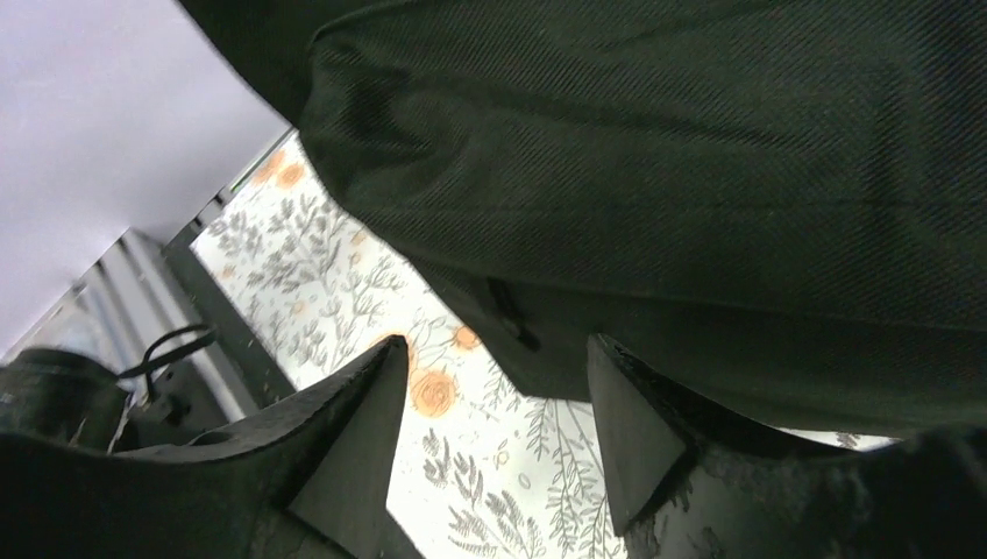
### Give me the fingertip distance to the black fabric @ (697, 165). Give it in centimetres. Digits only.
7.7

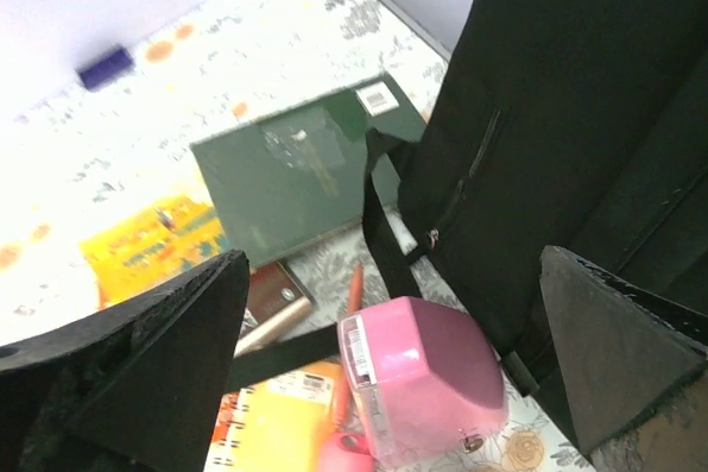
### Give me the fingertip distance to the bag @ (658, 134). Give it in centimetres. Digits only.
11.2

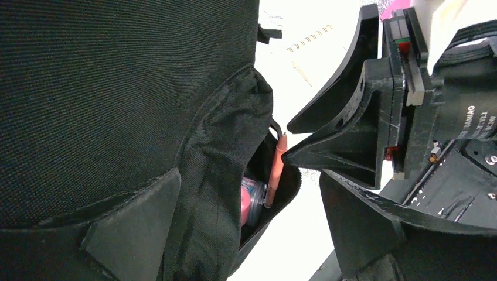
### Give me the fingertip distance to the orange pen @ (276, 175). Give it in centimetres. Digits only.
12.4

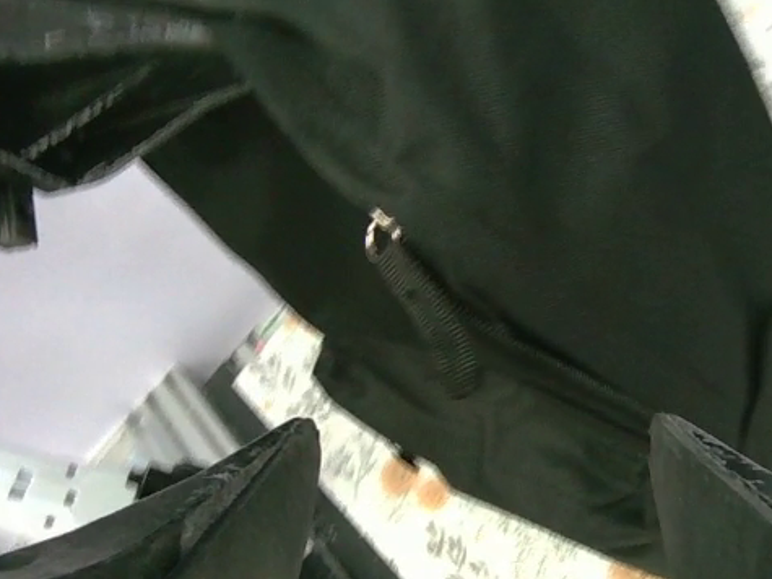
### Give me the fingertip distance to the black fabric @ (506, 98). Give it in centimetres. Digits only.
9.0

